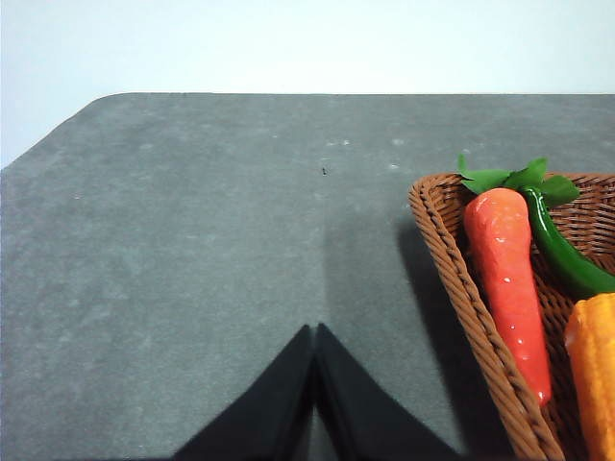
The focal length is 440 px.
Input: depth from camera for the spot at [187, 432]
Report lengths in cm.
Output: around 22.4 cm
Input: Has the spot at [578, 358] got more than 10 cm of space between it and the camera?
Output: yes
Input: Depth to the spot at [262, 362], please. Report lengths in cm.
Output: around 26.1 cm
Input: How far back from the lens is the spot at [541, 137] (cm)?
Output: around 56.4 cm
